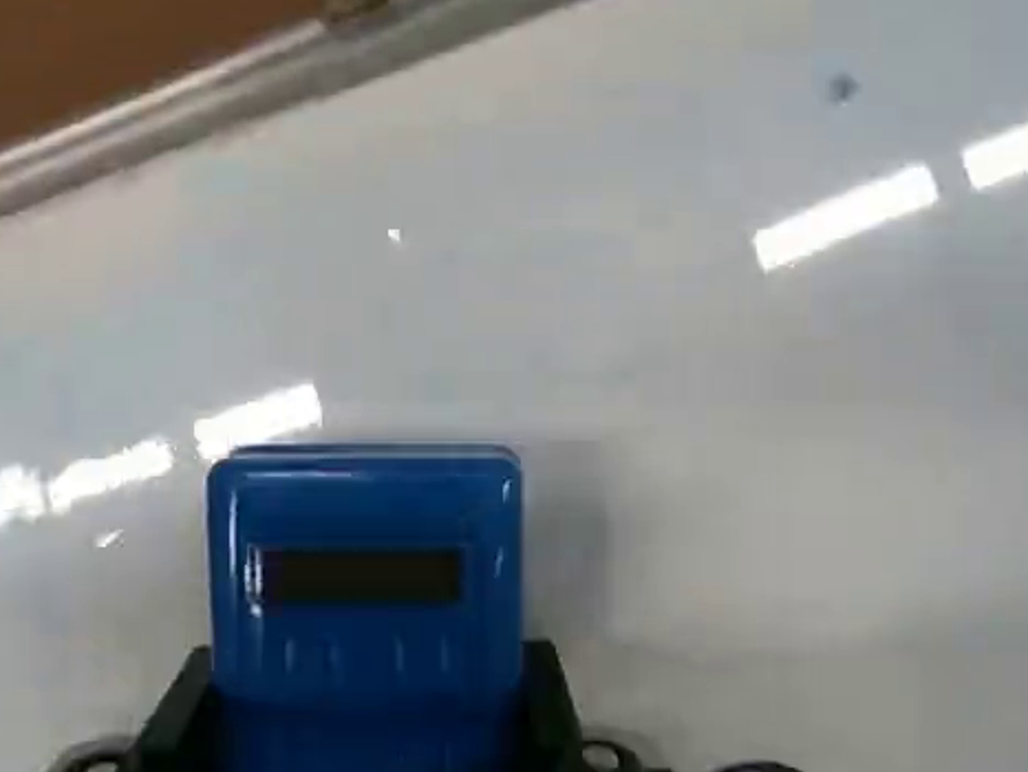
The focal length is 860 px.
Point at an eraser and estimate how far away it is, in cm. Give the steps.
Location: (362, 570)
Endpoints: (215, 670), (521, 670)
Apparent span = 521 - 215 = 306 px
Physical span ≈ 4.7 cm
Distance from the camera = focal length · physical span / apparent span = 860 · 4.7 / 306 = 13.2 cm
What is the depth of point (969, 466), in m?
0.15
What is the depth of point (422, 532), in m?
0.13
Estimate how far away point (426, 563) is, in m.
0.13
